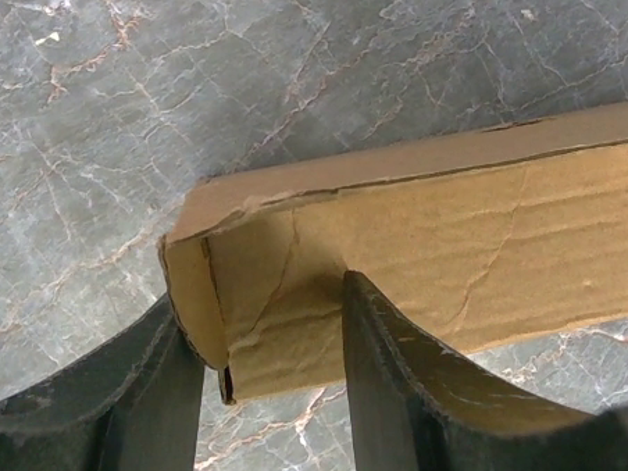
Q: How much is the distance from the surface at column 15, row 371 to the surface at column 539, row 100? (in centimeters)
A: 23.4 cm
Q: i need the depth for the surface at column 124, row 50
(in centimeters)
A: 22.3 cm
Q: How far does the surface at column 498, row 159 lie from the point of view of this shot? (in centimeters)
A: 15.7 cm
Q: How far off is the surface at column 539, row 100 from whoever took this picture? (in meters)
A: 0.246 m
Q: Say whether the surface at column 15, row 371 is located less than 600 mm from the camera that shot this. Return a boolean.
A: true
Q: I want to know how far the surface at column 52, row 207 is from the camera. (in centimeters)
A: 22.4 cm
